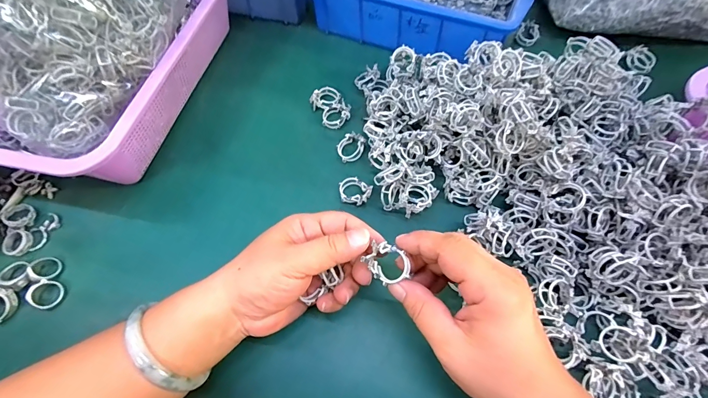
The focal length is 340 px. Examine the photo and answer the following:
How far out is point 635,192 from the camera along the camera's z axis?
26.2cm

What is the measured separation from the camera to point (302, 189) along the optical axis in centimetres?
34.7

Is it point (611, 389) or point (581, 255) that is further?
point (581, 255)

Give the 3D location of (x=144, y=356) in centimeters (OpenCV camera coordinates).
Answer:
(-13.0, 9.8, 21.4)

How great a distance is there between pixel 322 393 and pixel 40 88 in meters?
0.336

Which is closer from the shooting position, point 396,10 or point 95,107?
point 95,107

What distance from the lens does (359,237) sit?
0.229 metres

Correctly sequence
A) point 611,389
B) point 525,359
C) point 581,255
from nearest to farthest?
1. point 525,359
2. point 611,389
3. point 581,255

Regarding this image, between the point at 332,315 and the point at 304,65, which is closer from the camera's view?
the point at 332,315

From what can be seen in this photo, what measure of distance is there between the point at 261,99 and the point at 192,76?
7.9 centimetres

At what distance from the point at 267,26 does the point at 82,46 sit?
9.01 inches

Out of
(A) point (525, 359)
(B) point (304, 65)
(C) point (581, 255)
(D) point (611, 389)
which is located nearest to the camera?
(A) point (525, 359)

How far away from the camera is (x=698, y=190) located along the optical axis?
0.864ft

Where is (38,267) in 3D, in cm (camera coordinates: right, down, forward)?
(-27.8, 6.0, 30.3)

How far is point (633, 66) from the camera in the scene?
1.275 ft

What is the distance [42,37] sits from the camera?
0.262 meters

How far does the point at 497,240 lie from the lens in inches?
11.08

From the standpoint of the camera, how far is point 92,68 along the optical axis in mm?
292

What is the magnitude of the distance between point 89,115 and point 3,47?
0.070 metres

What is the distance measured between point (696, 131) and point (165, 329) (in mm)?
422

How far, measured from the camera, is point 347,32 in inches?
16.91

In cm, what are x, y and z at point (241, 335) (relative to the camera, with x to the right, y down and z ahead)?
(-7.7, 9.4, 23.6)

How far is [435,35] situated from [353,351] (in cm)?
33.2
